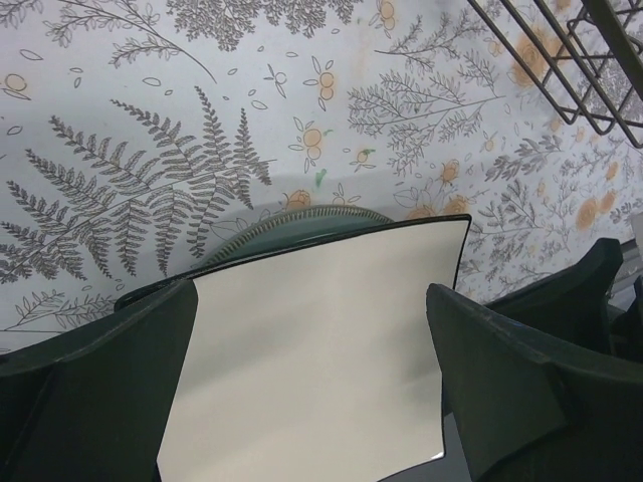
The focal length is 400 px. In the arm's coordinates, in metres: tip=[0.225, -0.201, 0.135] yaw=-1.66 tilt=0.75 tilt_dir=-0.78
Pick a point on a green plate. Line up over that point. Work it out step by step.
Green plate: pixel (286, 230)
Where the gripper would land: (240, 239)
Gap right in the image ~ 0.027 m
Gap up in the image ~ 0.001 m
Image right, in the arm's axes = (cos(yaw), sin(yaw)) = (cos(-1.66), sin(-1.66)) = (-0.089, -0.996)
Image up, in the arm's axes = (-sin(yaw), cos(yaw)) = (0.996, -0.089)
Move = gap right * image right + gap up * image up = 0.027 * (-0.089, -0.996) + 0.001 * (0.996, -0.089) = (-0.001, -0.027) m
Target = tip + move = (0.225, -0.201) + (-0.001, -0.027) = (0.224, -0.228) m
Distance to move = sqrt((-0.001)**2 + (-0.027)**2) = 0.027 m
Lined up before moving (within 0.02 m)? 0.027 >= 0.02, so no
